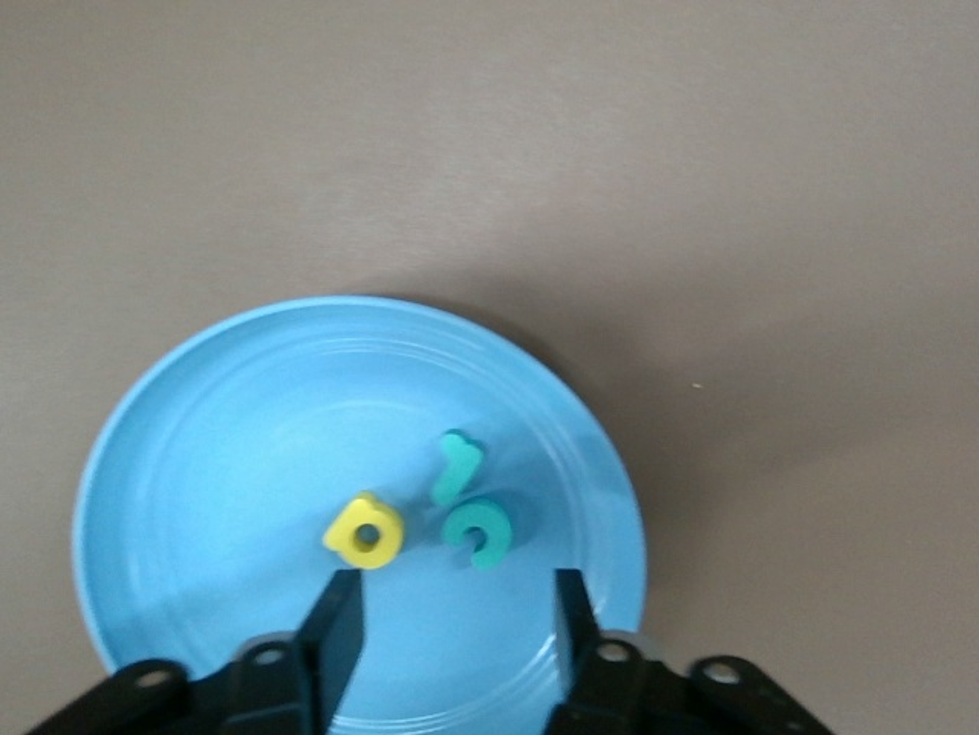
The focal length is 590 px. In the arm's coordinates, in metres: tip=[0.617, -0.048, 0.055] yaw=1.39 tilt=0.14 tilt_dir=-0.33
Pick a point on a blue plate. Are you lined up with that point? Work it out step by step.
Blue plate: at (231, 458)
Spot straight below the gripper: (468, 512)
Error right in the image ≈ -0.086 m
Error up in the image ≈ 0.021 m
Image right, in the arm's axes = (cos(yaw), sin(yaw)) = (cos(1.39), sin(1.39)) = (0.180, 0.984)
Image up, in the arm's axes = (-sin(yaw), cos(yaw)) = (-0.984, 0.180)
Move = error right × image right + error up × image up = -0.086 × (0.180, 0.984) + 0.021 × (-0.984, 0.180) = (-0.036, -0.081) m
Target = tip + move = (0.617, -0.048) + (-0.036, -0.081) = (0.581, -0.129) m
Distance to move = √((-0.036)² + (-0.081)²) = 0.089 m
Lined up (within 0.02 m)? 0.089 ≥ 0.02, so no
